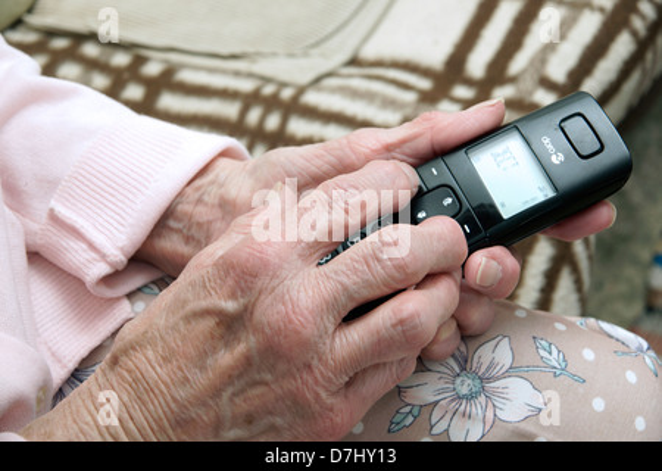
Input: Could you estimate how far the black mobile phone is from the camera?
Output: about 38.5 cm
Input: depth check: point <40, 149> vs point <421, 321>, which is farther
Output: point <40, 149>
Input: Figure out the depth difference between point <137, 97> and the closer point <530, 361>
Output: about 14.6 cm
